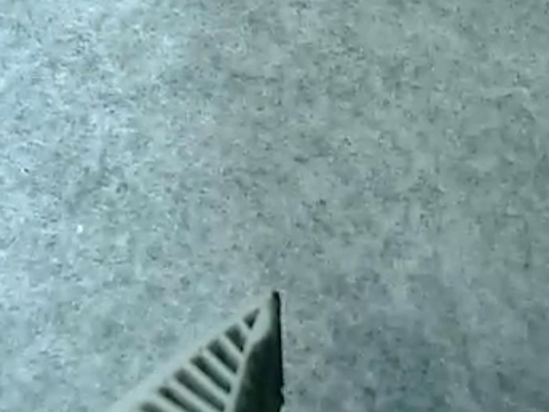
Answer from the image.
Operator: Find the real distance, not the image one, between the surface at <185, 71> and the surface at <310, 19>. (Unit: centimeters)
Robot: roughly 4.2 centimeters
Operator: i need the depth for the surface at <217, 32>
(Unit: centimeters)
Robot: roughly 22.1 centimeters
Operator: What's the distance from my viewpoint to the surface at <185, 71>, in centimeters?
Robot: roughly 21.7 centimeters
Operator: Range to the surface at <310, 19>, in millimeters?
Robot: roughly 225 millimeters
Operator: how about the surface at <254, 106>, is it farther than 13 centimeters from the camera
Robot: yes
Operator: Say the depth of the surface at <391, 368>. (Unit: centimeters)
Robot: roughly 20.0 centimeters
